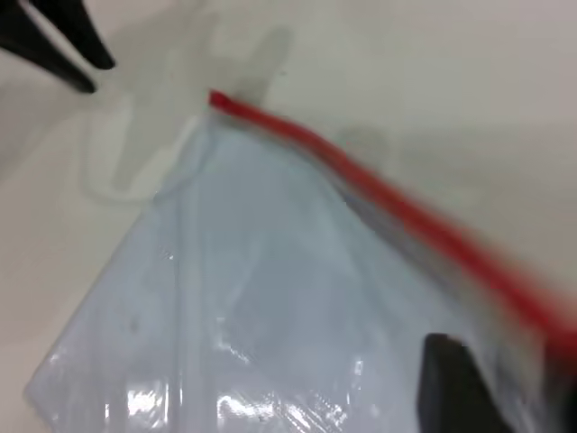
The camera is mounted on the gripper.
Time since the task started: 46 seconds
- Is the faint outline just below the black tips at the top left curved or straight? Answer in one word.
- Curved
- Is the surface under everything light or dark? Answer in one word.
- Light
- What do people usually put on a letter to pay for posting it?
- A postage stamp
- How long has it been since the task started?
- 46 seconds
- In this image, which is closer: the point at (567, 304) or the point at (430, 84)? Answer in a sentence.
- The nearer one is the point at (567, 304).
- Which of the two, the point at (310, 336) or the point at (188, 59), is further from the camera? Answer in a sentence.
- It would be the point at (188, 59).
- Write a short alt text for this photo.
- A clear plastic bag with a red strip along one edge lies on a pale surface.
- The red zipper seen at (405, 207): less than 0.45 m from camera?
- yes
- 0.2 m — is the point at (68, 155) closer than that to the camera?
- no
